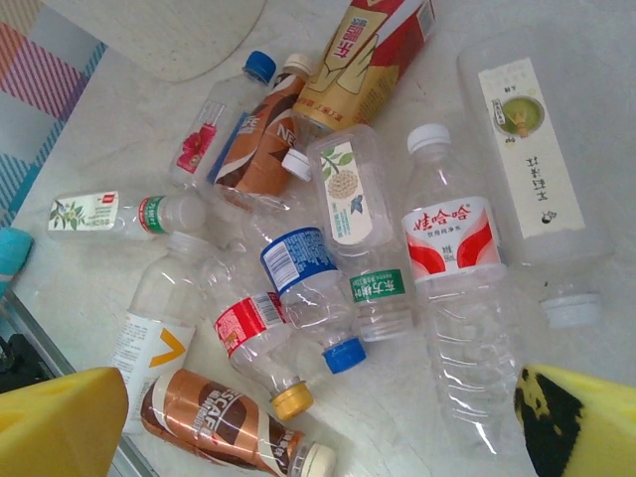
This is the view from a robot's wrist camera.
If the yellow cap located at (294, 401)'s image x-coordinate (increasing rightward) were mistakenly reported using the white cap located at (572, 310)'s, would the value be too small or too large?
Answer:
too large
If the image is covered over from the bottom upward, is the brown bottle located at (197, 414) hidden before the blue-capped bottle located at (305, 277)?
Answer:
yes
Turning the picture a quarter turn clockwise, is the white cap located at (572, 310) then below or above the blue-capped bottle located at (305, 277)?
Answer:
below
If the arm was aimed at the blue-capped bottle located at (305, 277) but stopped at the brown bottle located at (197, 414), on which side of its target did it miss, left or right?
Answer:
left
